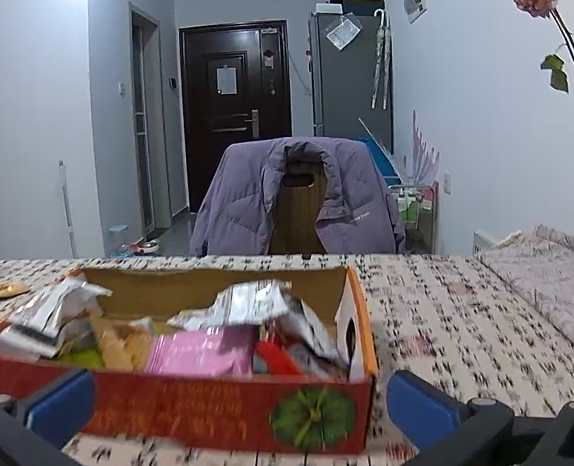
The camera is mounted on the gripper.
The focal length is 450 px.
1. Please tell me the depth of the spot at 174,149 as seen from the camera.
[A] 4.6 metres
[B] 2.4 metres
A
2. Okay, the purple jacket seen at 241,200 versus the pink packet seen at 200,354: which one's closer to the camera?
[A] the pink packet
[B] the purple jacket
A
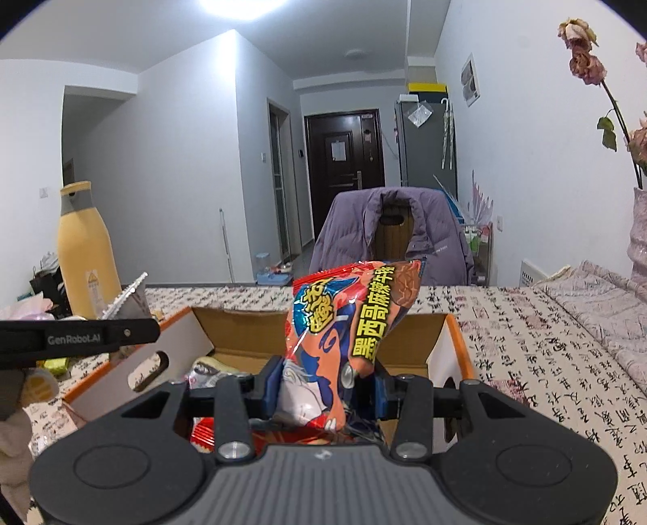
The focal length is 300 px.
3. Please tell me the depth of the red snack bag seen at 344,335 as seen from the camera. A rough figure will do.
0.1 metres
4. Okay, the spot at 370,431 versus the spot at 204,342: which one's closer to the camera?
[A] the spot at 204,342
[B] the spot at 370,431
B
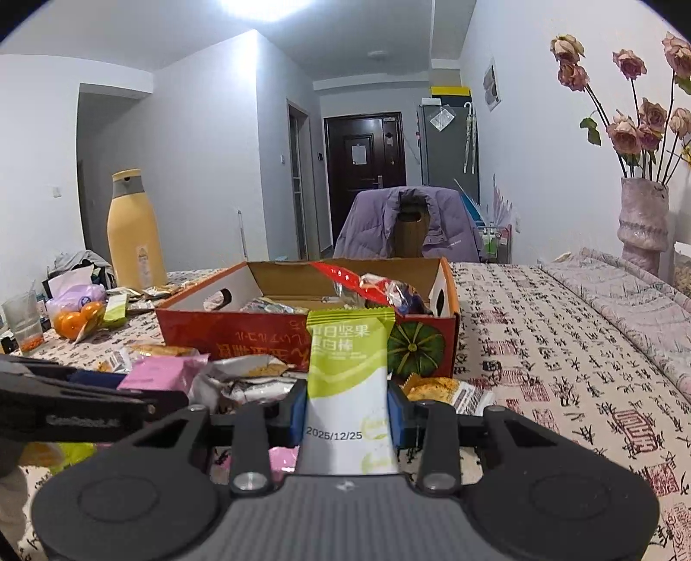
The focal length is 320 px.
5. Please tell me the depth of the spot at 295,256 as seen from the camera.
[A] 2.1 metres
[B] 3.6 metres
B
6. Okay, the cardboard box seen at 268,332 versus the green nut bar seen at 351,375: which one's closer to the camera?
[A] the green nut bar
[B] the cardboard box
A
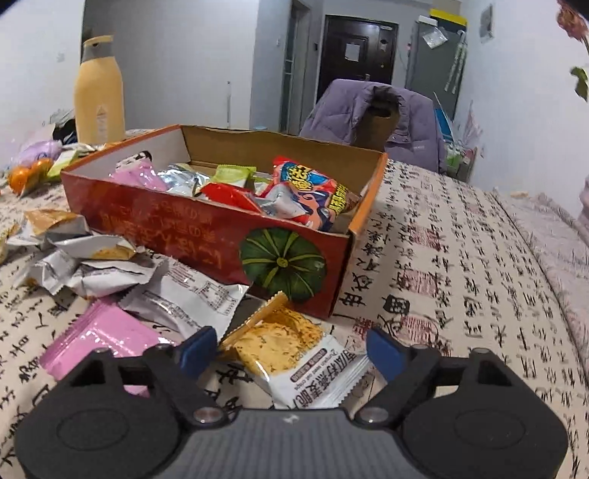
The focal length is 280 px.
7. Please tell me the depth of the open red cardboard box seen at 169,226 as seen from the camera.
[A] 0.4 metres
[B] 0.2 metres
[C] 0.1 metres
B
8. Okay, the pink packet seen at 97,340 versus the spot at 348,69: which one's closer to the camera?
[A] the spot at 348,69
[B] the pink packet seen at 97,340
B
